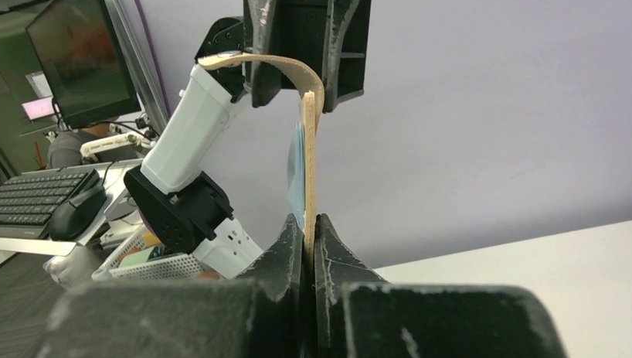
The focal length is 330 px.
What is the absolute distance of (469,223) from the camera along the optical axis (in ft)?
2.52

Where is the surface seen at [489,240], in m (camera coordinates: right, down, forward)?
(0.409, 0.146, 0.784)

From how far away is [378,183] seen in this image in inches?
29.03

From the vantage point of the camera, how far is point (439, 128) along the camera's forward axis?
68.4 cm

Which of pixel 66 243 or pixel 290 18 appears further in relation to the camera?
pixel 66 243

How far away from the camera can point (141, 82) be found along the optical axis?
64.6 cm

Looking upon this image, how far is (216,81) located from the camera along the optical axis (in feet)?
1.06

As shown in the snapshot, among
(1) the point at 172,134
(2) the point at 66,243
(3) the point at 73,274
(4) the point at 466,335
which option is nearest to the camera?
(4) the point at 466,335

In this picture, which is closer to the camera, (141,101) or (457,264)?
(141,101)

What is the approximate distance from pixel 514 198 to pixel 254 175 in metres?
0.58

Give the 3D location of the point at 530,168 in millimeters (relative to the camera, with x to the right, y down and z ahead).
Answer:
(459, -23, 714)

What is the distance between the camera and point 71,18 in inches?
21.02

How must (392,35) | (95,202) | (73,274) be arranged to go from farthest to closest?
(73,274) → (392,35) → (95,202)

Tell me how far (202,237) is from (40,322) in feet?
9.00

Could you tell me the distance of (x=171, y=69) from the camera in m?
0.66

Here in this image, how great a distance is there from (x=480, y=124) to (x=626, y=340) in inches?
16.28

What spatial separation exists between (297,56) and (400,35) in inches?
18.73

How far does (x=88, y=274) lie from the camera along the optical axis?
4.425 ft

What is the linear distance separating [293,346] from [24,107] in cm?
458.8

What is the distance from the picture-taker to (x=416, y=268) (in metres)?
0.74

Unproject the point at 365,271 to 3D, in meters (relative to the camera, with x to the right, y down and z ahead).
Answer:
(0.012, 0.023, 0.084)

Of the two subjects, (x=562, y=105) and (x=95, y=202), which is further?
(x=562, y=105)

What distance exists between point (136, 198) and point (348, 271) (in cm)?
40.6
